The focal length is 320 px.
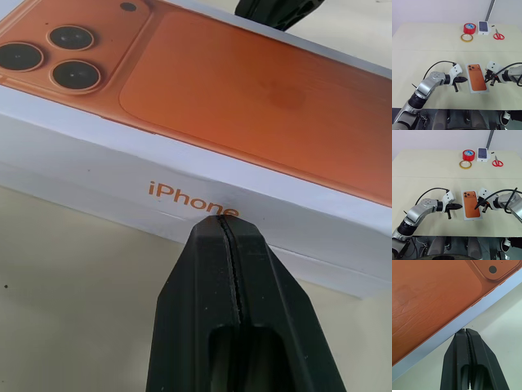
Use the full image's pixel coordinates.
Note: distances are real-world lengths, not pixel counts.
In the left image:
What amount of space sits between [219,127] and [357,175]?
0.044 meters

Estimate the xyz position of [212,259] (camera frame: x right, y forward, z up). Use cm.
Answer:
(0.4, 6.8, -1.3)

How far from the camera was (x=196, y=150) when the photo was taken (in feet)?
0.293

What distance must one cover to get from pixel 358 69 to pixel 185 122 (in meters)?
0.088

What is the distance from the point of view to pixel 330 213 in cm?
8.7

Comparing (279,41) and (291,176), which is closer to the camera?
(291,176)

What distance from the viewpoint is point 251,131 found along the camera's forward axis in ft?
0.322

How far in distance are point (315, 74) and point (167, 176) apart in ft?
0.255

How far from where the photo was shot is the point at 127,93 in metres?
0.096

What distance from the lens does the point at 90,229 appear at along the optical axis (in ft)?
0.409

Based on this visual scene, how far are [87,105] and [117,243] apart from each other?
55 mm

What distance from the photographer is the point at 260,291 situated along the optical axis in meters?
0.062

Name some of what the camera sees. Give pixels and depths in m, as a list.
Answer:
- orange lettering [193, 196]: 0.094 m
- white box [51, 189]: 0.115 m

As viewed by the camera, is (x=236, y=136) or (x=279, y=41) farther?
(x=279, y=41)

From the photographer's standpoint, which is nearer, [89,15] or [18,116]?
[18,116]

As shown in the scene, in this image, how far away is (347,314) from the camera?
0.130m

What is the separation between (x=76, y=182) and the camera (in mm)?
103

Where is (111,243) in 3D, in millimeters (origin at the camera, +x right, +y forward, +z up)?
(-33, 124, -18)
